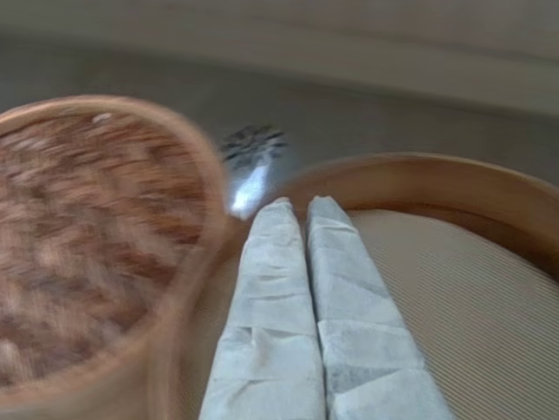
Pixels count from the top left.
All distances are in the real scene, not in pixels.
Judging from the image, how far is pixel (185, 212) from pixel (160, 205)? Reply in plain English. Roughly 2.0cm.
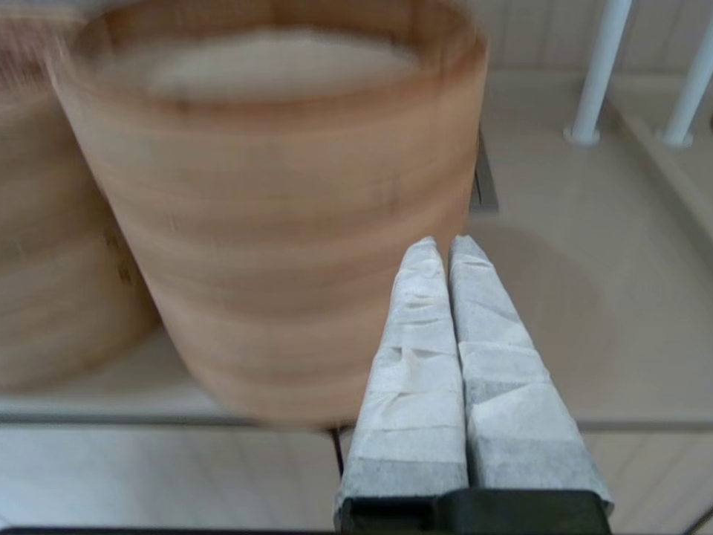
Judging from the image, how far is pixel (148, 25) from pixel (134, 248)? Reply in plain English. Roughly 16.2cm.
